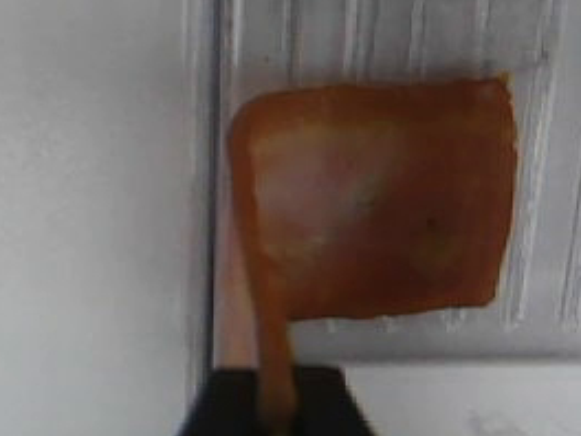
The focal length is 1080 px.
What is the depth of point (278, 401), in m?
0.106
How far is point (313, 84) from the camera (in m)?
0.183
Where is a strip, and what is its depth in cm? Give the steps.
Position in the image: (375, 210)
Edges: (241, 264), (511, 228)
Span in the image = sqrt((511 - 241)^2 + (264 - 228)^2) = 272 px
Real span ≈ 4.8 cm
Depth = focal length * real span / span in the image = 1080 * 4.8 / 272 = 19.1 cm
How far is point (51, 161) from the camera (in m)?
0.184
